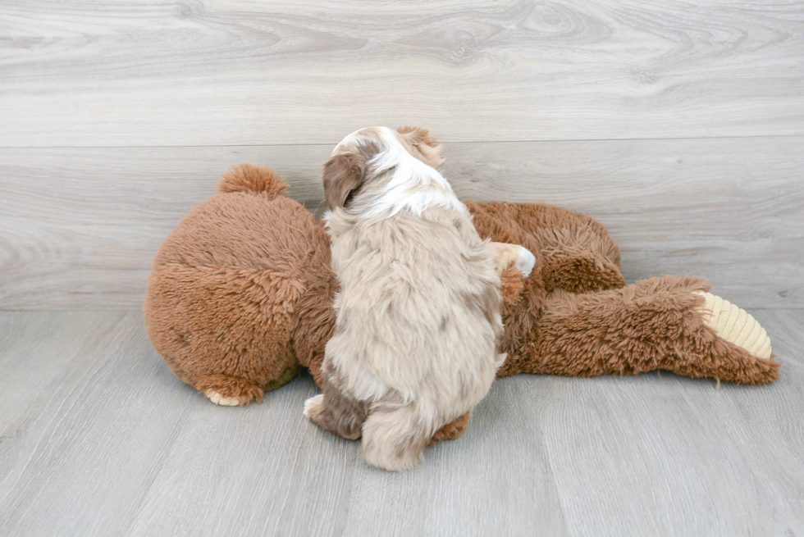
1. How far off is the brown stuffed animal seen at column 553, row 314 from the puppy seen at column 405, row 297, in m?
Somewhere around 0.170 meters.
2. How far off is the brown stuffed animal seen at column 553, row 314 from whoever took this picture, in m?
Somewhere near 0.677 meters.
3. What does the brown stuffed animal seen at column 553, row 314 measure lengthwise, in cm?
Somewhere around 50.1 centimeters.
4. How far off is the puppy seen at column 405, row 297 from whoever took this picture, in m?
Close to 0.562 meters.
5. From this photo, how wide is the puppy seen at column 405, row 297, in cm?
I'd put it at 13.8 centimeters.
